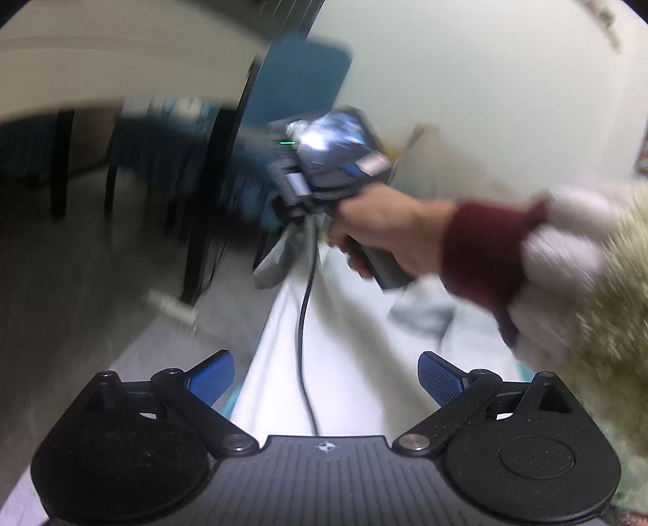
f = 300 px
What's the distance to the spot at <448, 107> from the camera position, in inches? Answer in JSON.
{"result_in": 41.9}

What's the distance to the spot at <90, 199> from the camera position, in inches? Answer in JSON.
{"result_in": 41.4}

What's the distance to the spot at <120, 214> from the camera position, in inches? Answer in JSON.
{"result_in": 41.5}

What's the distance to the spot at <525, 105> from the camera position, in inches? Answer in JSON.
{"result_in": 38.4}

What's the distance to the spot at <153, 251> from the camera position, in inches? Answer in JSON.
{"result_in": 38.2}

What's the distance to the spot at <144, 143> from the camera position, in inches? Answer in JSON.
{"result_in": 33.0}

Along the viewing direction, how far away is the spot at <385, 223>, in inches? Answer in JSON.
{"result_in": 10.2}

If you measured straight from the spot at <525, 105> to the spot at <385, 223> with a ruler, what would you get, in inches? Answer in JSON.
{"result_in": 53.2}

